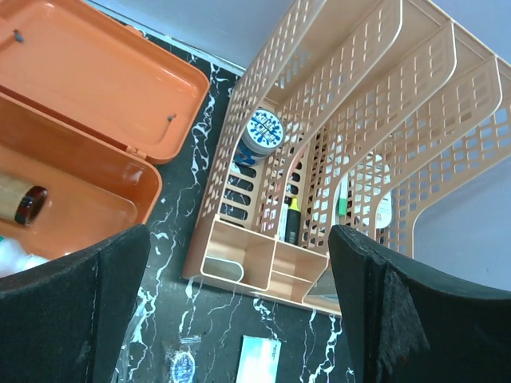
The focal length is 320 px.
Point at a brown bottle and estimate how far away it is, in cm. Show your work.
Pixel: (21, 199)
Opposite edges: (11, 220), (24, 181)
Apparent span = √((24 - 11)² + (220 - 181)²) = 41 px
Real span ≈ 4.2 cm
Depth = focal length × real span / apparent span = 320 × 4.2 / 41 = 32.8 cm
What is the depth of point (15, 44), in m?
0.315
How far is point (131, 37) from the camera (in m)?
0.379
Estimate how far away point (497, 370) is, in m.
0.055
